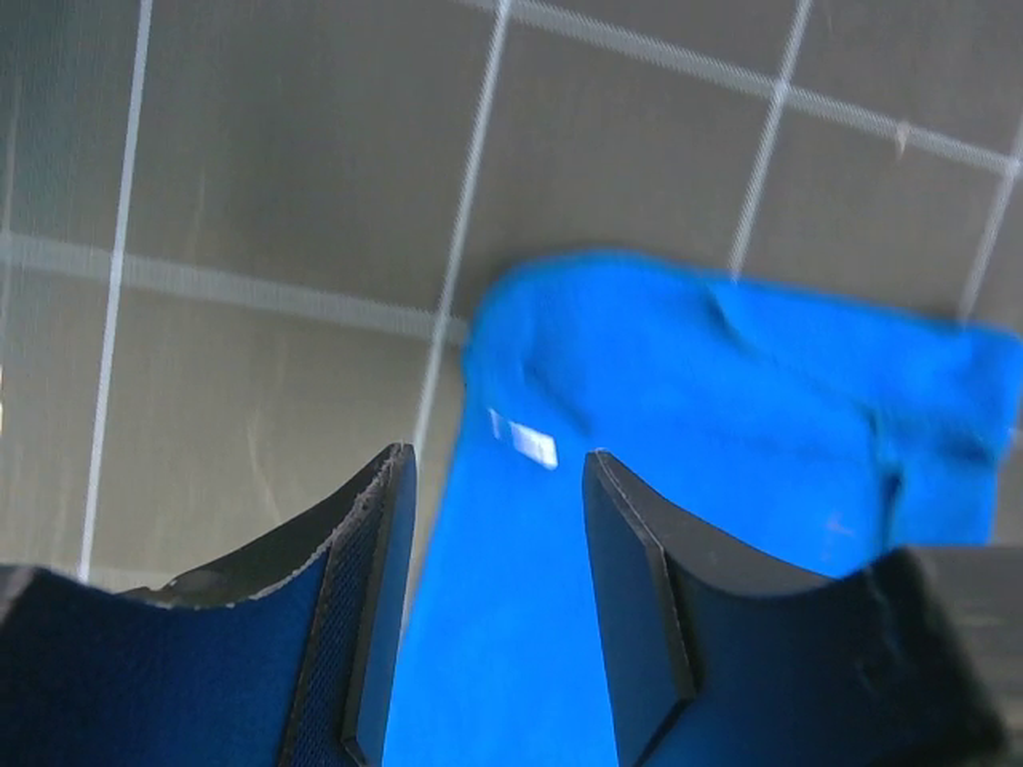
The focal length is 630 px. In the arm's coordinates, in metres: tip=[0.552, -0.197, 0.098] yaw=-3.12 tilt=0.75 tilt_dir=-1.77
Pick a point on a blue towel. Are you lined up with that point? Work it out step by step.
Blue towel: at (833, 430)
Spot straight below the gripper: (456, 405)
Gap right in the picture ≈ 0.146 m
Gap up in the picture ≈ -0.012 m
Picture right, in the arm's axes = (cos(yaw), sin(yaw)) = (cos(-3.12), sin(-3.12)) = (-1.000, -0.022)
Picture up, in the arm's axes = (-sin(yaw), cos(yaw)) = (0.022, -1.000)
Move = gap right * picture right + gap up * picture up = 0.146 * (-1.000, -0.022) + (-0.012) * (0.022, -1.000) = (-0.146, 0.009) m
New position = tip + move = (0.552, -0.197) + (-0.146, 0.009) = (0.406, -0.188) m
Length of the move = sqrt((-0.146)^2 + 0.009^2) = 0.146 m
Lined up (within 0.02 m)? 0.146 >= 0.02, so no
